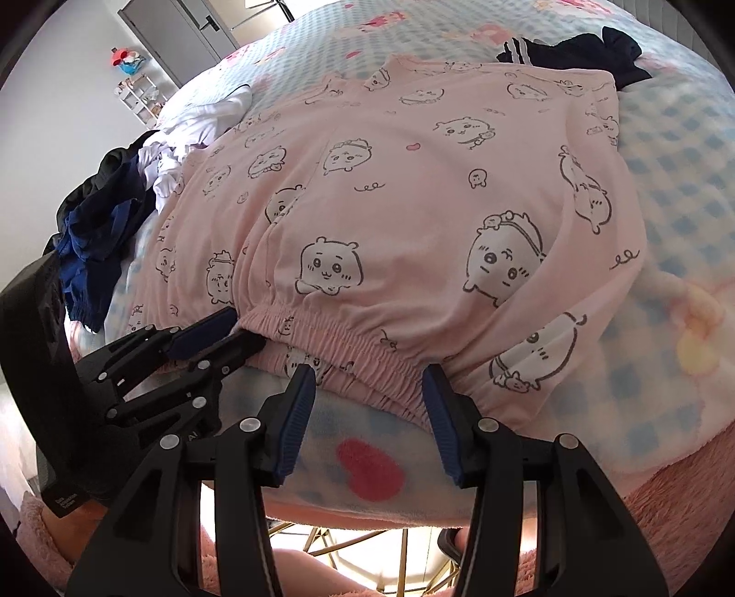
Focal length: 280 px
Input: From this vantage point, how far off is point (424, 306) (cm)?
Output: approximately 11.7 cm
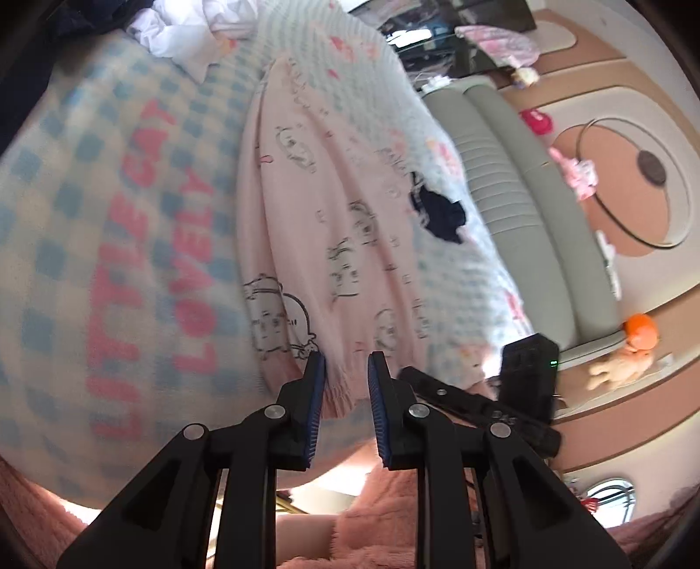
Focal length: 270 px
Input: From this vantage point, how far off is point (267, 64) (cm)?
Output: approximately 23.2 cm
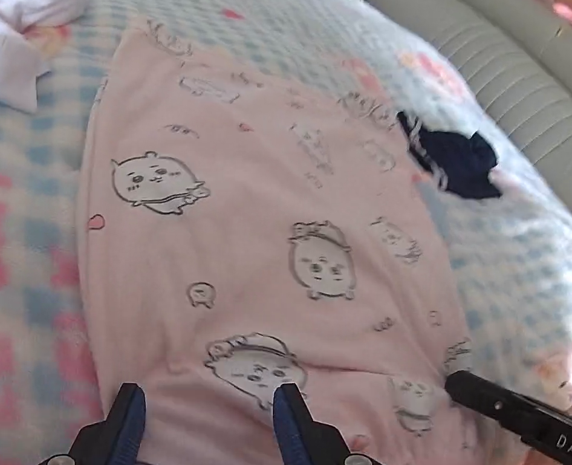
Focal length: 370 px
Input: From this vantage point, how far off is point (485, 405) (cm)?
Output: approximately 17.9 cm
